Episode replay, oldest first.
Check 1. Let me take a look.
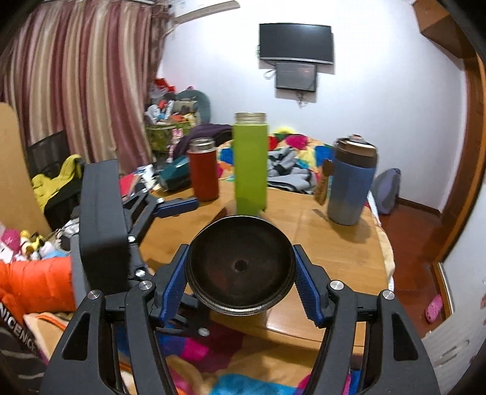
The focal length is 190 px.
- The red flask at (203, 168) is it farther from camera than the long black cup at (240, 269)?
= yep
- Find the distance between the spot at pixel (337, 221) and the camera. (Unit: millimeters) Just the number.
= 317
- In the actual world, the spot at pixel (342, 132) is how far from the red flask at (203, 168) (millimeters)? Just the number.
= 1750
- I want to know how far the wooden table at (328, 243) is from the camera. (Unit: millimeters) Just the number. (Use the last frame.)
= 274
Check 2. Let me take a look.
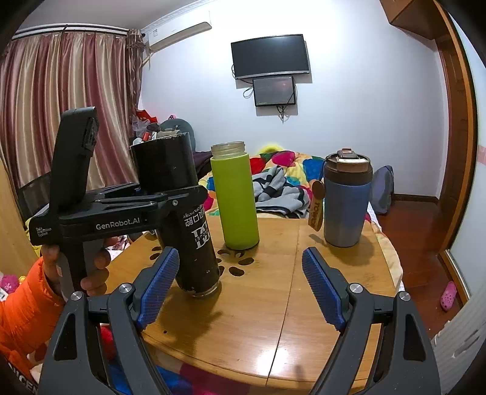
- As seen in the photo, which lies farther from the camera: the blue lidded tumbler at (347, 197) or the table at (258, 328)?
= blue lidded tumbler
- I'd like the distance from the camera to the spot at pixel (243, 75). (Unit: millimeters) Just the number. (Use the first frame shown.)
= 1665
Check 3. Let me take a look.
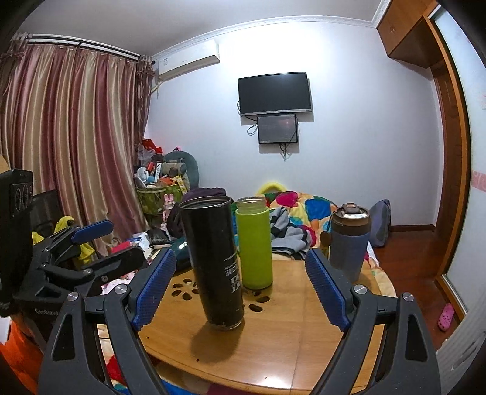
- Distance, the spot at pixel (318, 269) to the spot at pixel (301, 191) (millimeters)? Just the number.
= 1920
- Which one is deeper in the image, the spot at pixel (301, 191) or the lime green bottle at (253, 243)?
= spot at pixel (301, 191)
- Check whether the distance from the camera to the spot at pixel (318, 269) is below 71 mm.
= nope
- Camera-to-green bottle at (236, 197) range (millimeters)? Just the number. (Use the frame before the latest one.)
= 292
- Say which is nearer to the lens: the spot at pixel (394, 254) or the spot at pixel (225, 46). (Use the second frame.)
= spot at pixel (394, 254)
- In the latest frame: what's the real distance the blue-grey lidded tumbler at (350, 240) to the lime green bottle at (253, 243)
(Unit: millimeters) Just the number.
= 173
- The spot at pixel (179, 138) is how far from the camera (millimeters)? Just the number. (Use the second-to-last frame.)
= 161
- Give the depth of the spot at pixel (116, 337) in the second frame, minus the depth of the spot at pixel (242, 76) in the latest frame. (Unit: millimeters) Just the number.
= -1697
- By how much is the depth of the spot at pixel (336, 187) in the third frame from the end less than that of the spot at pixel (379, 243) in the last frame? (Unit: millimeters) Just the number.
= 1127
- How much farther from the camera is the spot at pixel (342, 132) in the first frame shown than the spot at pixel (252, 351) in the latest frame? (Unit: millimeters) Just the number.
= 1367
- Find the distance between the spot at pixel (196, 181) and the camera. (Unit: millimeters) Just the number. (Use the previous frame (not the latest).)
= 189
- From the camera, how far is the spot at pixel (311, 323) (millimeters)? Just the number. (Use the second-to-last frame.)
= 173
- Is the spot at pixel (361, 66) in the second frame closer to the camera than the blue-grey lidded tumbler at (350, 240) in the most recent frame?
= nope
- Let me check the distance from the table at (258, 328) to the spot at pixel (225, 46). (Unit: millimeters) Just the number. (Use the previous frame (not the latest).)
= 2234
